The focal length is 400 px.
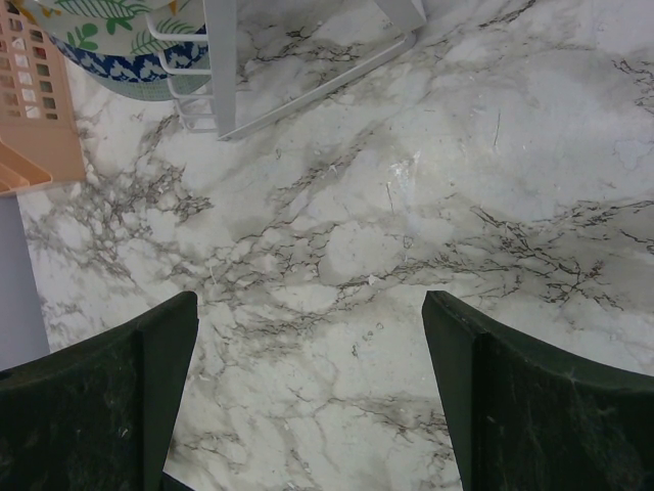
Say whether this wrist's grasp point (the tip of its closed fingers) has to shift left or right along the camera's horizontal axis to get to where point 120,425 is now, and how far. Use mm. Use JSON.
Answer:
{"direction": "left", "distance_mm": 41}

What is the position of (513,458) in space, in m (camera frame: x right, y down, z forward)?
(0.038, 0.043, 0.081)

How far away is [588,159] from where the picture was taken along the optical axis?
0.216 m

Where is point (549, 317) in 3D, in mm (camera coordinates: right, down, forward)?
(134, 43, 242)

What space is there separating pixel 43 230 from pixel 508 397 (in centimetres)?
79.5

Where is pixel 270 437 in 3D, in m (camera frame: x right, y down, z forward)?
(-0.061, 0.199, 0.419)

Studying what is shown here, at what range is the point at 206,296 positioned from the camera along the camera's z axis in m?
0.439

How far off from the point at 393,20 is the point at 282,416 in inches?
14.01

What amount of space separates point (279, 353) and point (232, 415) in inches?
4.93

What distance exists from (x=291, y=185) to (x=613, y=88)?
227 mm

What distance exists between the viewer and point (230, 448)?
0.467m

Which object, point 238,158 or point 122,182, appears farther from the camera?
point 122,182

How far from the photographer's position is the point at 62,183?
0.579 meters

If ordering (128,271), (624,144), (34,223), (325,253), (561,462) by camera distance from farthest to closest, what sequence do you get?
1. (34,223)
2. (128,271)
3. (325,253)
4. (624,144)
5. (561,462)

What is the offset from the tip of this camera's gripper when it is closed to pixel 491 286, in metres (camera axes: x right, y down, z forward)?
(0.112, 0.007, 0.110)

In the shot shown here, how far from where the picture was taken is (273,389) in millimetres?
402

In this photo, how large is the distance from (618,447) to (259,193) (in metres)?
0.335

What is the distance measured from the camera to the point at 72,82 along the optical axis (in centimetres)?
52.8

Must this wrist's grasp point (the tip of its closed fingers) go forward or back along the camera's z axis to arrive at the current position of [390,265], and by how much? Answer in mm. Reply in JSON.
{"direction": "forward", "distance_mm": 151}

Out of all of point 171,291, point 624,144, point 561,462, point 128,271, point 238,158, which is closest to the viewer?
point 561,462

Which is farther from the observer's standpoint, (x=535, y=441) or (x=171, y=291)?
(x=171, y=291)

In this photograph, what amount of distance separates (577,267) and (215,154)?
0.318 metres

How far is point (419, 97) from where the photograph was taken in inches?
10.41

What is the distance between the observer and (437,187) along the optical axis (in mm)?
268

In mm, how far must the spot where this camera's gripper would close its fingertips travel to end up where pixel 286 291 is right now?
221

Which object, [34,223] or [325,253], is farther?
[34,223]

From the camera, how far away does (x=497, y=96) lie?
237mm
